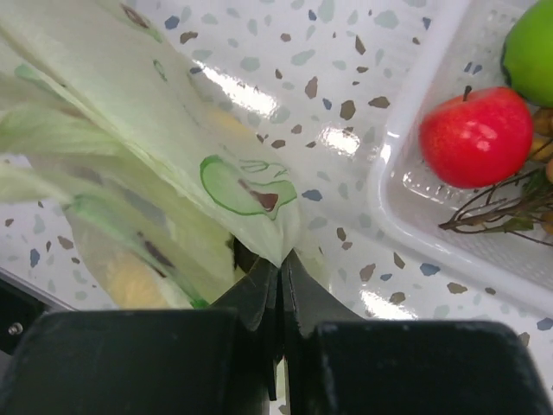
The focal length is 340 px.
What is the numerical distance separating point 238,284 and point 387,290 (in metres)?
0.272

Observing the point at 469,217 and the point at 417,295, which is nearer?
the point at 469,217

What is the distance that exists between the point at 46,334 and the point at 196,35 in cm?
36.3

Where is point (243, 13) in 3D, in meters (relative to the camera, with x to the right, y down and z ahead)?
(-0.039, -0.195, 0.329)

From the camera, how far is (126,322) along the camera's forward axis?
3.3cm

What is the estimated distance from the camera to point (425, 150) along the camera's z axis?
27.2 cm

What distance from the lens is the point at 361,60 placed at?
321 millimetres

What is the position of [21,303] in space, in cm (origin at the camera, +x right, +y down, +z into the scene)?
(-29.2, 10.1, 37.4)

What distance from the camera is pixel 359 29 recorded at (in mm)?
318

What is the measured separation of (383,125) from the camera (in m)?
0.324

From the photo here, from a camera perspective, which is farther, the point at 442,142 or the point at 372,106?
the point at 372,106

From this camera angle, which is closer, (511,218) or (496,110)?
(496,110)

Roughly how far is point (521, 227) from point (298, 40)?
0.262 meters

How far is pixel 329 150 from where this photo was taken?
0.332 m

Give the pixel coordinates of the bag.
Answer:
(173, 130)

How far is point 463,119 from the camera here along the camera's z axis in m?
0.241

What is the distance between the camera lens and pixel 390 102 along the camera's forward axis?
12.65 inches

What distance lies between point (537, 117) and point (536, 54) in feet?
0.214
